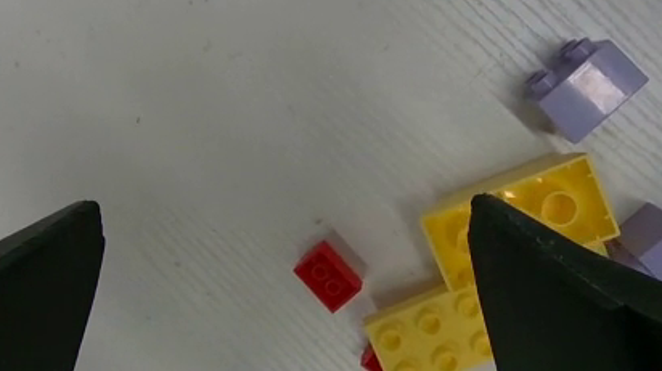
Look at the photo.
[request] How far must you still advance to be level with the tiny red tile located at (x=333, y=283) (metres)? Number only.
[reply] 0.04
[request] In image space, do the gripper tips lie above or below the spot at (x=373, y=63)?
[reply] Below
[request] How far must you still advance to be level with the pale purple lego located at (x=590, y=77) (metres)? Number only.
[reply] 0.07
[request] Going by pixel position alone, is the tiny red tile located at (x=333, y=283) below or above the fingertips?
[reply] Below
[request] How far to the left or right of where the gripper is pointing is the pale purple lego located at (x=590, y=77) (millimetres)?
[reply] right by 99
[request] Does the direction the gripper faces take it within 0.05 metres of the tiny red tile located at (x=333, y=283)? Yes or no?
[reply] No
